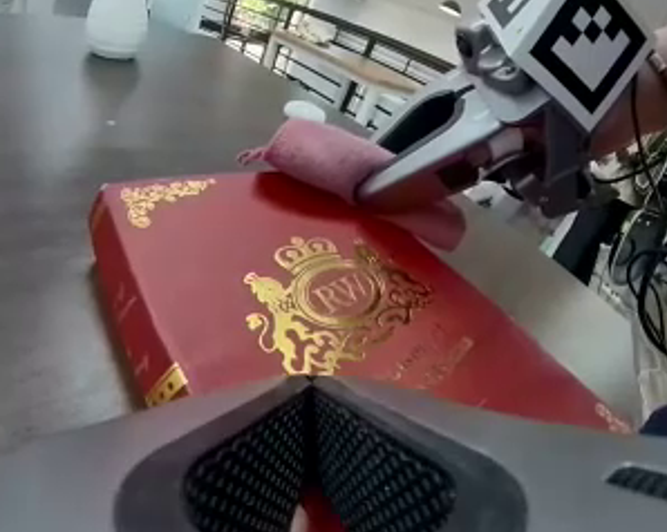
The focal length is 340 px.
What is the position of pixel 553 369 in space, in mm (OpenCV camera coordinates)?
(122, 61, 172)

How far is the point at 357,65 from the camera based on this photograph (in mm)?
1709

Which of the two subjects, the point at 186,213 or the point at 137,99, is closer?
the point at 186,213

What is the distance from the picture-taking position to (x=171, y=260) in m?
0.134

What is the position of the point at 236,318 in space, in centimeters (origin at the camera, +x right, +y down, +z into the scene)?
(-3.8, 2.1, 13.0)

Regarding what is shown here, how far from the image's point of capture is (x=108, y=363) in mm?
135

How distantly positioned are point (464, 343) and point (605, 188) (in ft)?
0.512

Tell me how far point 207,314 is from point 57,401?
7.7 centimetres

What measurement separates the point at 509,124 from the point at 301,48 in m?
2.106

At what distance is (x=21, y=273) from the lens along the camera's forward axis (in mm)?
140

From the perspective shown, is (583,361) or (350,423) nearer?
(350,423)

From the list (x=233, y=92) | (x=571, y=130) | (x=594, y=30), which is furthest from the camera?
(x=233, y=92)

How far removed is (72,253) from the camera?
0.165m

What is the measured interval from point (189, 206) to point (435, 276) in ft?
0.477

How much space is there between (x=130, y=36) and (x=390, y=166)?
51.3 centimetres

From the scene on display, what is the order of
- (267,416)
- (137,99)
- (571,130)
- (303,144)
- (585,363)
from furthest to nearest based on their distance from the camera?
(137,99)
(585,363)
(303,144)
(571,130)
(267,416)

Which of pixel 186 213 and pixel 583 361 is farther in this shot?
pixel 583 361

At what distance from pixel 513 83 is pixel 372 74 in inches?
70.13

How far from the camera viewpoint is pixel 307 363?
129mm

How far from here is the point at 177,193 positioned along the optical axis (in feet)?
0.537

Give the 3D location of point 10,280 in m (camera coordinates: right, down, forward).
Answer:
(-0.167, 0.014, 0.135)

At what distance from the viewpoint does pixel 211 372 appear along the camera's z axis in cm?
11.0

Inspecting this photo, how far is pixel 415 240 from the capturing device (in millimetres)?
224
